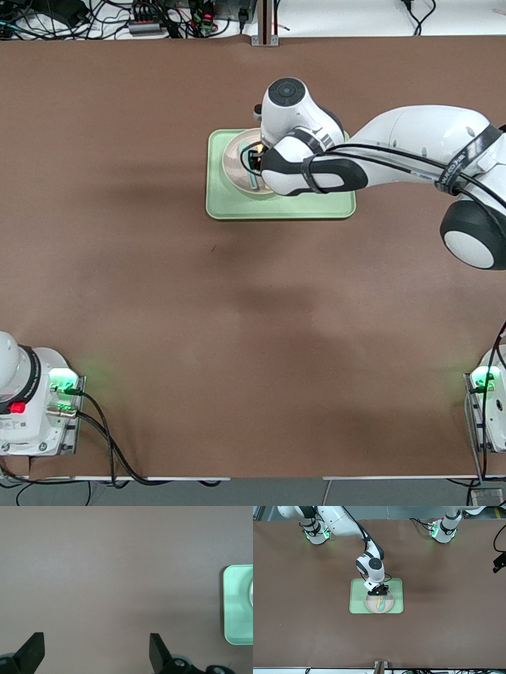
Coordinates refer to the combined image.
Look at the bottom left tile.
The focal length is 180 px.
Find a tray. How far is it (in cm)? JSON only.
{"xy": [239, 603], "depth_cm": 58.5}
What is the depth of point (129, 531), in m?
0.602
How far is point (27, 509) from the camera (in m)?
0.614
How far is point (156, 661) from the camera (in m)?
0.127
